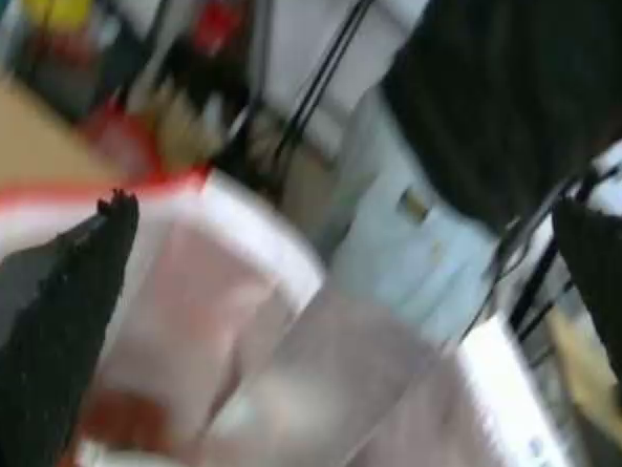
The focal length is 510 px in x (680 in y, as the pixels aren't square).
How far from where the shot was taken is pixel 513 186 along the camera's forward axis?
882mm

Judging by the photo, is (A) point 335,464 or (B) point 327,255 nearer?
(A) point 335,464

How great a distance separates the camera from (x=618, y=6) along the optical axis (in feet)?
2.470

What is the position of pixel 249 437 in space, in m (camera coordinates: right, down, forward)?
(-0.049, 0.124, 0.418)

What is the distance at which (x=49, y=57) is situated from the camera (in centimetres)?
92.1

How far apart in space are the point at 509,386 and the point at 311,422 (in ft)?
0.487

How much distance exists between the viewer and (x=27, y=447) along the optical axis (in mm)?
82

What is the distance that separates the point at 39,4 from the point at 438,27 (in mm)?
699

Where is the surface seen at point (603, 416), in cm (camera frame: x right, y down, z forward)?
(82.0, 38.2, 142.8)

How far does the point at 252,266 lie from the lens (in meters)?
0.344

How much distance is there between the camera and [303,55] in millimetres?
2945

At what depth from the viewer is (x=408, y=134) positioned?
35.98 inches

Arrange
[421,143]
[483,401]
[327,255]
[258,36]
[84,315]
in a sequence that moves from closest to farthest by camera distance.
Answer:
[84,315] < [483,401] < [421,143] < [327,255] < [258,36]

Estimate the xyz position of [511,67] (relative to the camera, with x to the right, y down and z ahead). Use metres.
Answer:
(0.327, -0.203, 0.822)

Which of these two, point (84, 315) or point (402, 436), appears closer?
point (84, 315)

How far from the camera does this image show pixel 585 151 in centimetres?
87.5

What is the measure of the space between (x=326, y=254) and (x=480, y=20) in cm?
44.3

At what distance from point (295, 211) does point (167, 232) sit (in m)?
2.205

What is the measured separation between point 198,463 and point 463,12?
2.285 feet

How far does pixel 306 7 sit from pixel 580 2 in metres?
2.239

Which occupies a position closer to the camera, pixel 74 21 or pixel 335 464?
pixel 335 464

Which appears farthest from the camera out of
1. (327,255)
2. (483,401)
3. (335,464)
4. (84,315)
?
(327,255)

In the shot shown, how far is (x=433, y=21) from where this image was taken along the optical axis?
90.9 centimetres
